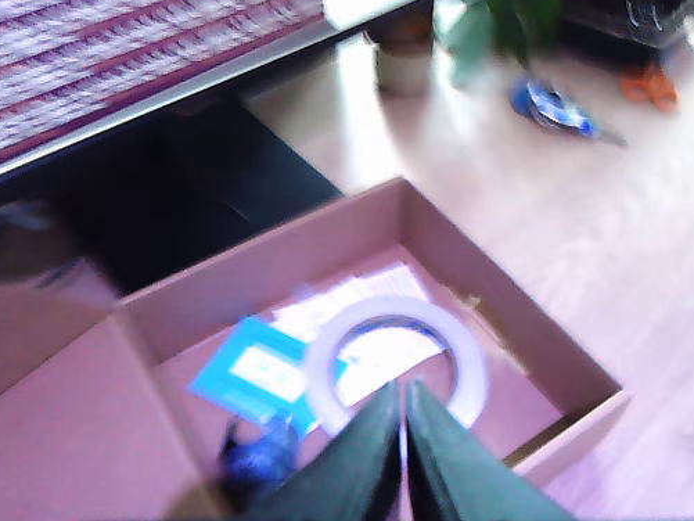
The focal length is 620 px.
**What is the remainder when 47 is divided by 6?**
The remainder is 5.

**Does the spot at pixel (445, 370) sit beyond the 0.6 m mark from the camera? Write 1 for yes and 0 for no.**
0

**Give the depth of the cardboard box located at (536, 327) relative to the camera. Use meters.**
The cardboard box located at (536, 327) appears at a camera distance of 0.367 m.

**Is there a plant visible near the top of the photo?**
Yes, there is.

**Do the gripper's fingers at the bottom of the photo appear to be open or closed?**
Closed or nearly closed.

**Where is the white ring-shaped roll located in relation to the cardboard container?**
The white ring-shaped roll is inside the cardboard container.

